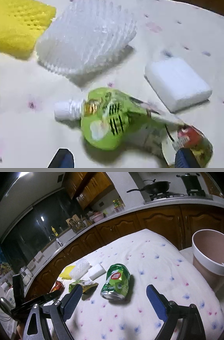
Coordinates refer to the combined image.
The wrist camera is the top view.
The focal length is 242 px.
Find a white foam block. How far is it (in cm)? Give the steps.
Position in the image: (179, 84)
Opposite edges: (153, 60), (195, 105)
Size in pixels = √((195 - 153)² + (105 - 60)²) = 62 px
True size ≈ 6.8 cm
Distance = focal length · true size / size in pixels = 242 · 6.8 / 62 = 26.5 cm
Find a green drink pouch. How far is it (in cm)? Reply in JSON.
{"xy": [118, 123], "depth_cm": 17.5}
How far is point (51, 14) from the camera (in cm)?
27.4
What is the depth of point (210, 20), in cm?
43.3
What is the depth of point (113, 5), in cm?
28.0
